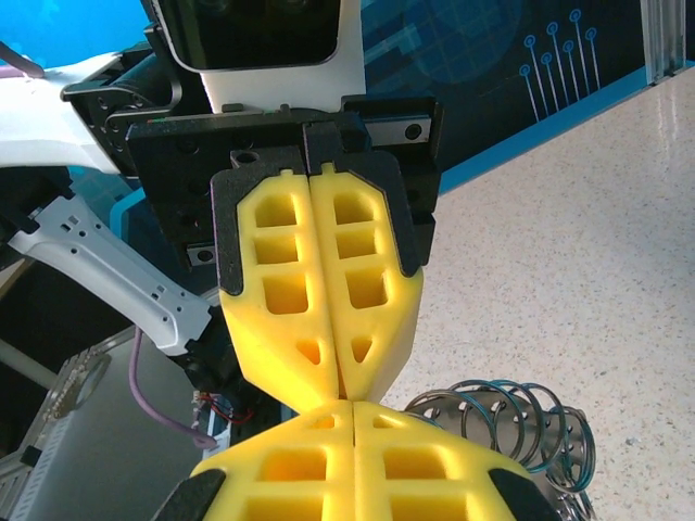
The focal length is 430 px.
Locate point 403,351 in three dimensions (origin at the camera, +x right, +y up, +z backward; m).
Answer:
(0.014, -0.022, -0.108)

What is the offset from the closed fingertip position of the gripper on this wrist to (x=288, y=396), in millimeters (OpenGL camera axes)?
(-16, 3, -8)

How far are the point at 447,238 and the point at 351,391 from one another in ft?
1.863

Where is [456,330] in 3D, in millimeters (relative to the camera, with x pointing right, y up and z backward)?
(127, -78, -502)

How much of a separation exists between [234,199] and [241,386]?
0.457 metres

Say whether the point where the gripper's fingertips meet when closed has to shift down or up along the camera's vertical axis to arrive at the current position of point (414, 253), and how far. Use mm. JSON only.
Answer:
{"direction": "up", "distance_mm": 38}

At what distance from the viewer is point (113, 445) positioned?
0.657m

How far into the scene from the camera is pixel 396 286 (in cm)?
10.4

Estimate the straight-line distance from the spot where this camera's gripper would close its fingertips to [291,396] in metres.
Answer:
0.017

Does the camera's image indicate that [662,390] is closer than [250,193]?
No

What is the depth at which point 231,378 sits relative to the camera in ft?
1.663

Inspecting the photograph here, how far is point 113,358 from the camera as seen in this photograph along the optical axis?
0.854 meters

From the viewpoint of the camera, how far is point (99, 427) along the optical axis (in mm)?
710

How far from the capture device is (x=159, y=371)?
74.4 centimetres

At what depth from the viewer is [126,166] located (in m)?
0.245

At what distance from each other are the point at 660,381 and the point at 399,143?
359mm

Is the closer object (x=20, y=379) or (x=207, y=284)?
(x=207, y=284)

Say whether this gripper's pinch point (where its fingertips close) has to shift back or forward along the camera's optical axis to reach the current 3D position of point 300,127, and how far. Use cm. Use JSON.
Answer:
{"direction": "forward", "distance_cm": 3.5}

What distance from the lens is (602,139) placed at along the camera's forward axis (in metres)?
0.618

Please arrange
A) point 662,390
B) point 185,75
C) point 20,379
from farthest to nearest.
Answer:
1. point 20,379
2. point 662,390
3. point 185,75

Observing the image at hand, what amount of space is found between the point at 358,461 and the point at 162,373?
30.00 inches

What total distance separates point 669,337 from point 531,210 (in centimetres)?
24.9

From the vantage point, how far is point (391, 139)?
146 millimetres

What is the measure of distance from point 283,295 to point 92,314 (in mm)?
2246

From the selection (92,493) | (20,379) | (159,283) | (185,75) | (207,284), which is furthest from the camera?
(20,379)

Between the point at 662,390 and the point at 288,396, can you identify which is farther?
the point at 662,390

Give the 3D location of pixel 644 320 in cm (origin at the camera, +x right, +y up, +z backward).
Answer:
(28.4, -5.4, -40.4)
